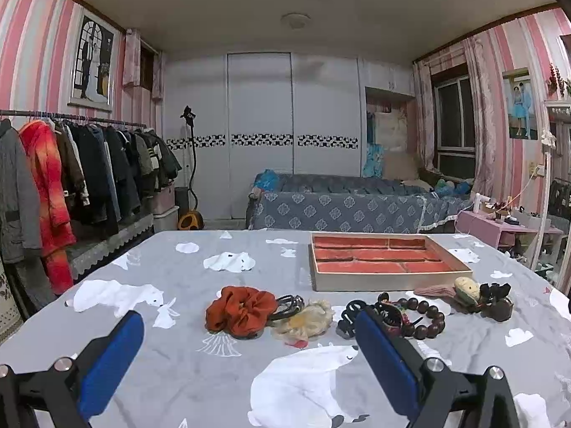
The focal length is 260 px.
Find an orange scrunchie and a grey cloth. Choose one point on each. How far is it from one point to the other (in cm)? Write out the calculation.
Orange scrunchie: at (241, 310), depth ≈ 32.3 cm
Grey cloth: at (190, 374), depth ≈ 24.8 cm
Gap in the image plane ≈ 7.8 cm
Depth gap = 32.3 − 24.8 = 7.5 cm
Distance = √(gap in the image plane² + depth gap²) = √(7.8² + 7.5²) = 10.8 cm
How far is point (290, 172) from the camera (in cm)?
363.7
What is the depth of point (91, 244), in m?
1.675
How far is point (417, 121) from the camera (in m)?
2.995
